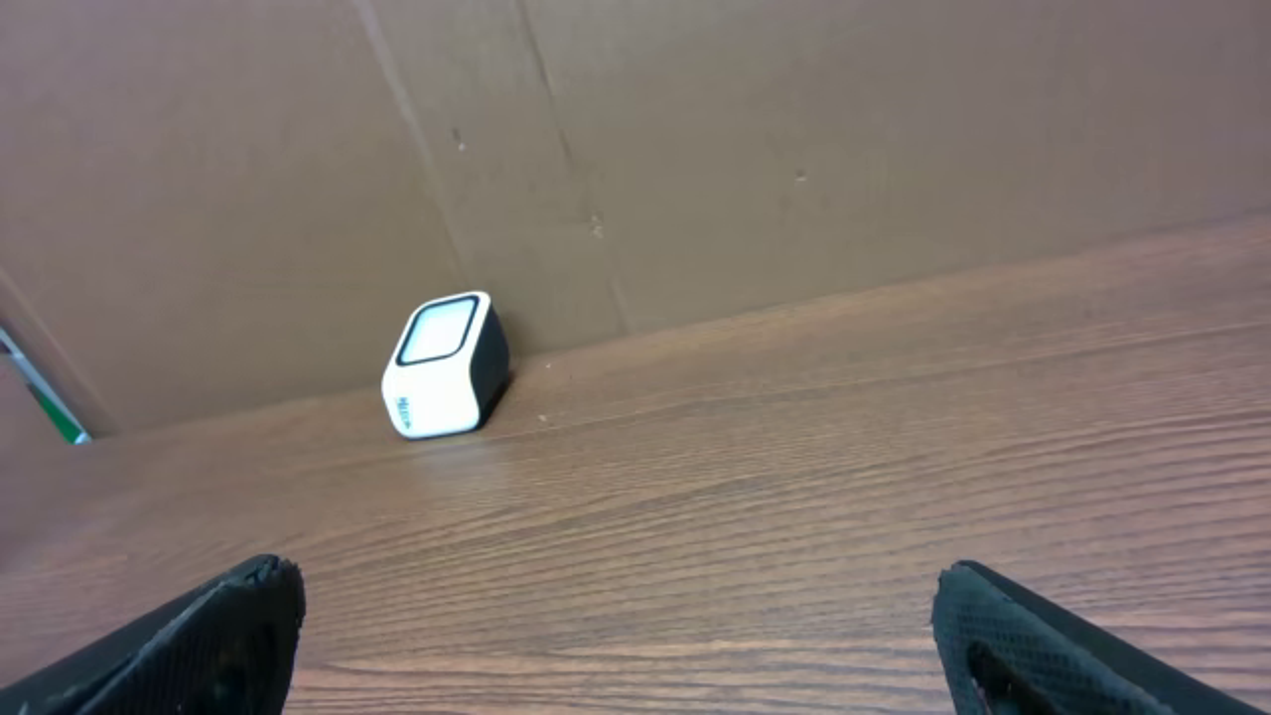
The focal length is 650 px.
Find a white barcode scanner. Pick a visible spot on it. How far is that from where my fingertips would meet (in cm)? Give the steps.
Where the fingertips would meet: at (628, 591), depth ≈ 9.5 cm
White barcode scanner: at (443, 384), depth ≈ 55.5 cm
Forward = object depth − fingertip depth = 55.5 − 9.5 = 46.0 cm
Right of the fingertips ≈ -16.0 cm
Down from the fingertips ≈ -0.9 cm
Straight-line distance = √(forward² + right² + down²) = √(46.0² + (-16.0)² + (-0.9)²) = 48.7 cm
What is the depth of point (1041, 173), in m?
0.530
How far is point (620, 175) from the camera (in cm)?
59.3
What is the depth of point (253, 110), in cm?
62.7
